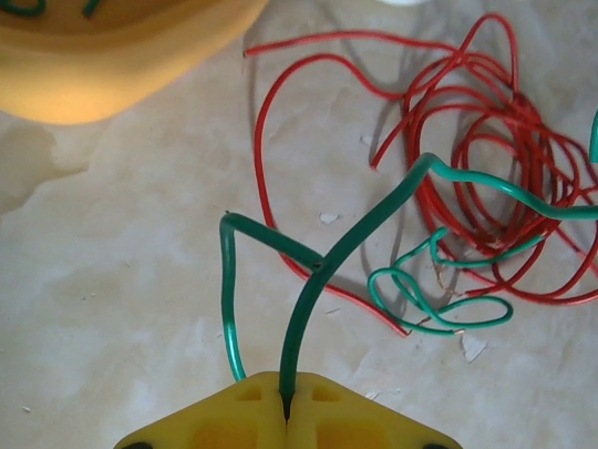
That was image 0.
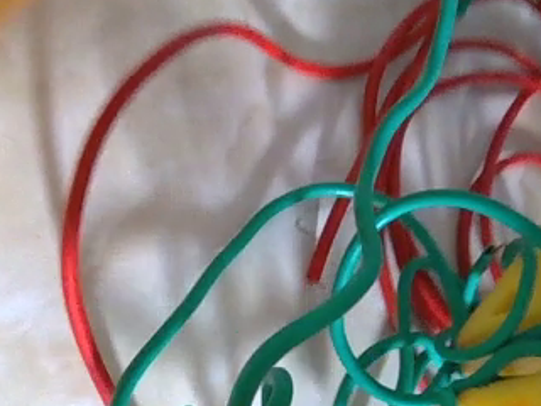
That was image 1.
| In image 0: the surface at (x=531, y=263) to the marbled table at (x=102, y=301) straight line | 209 millimeters |
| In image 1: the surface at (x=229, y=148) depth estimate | 148 millimeters |
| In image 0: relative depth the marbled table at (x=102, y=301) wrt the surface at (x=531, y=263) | -78 millimeters |
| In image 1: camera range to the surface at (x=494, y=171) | 186 millimeters |
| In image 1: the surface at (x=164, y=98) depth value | 143 millimeters |
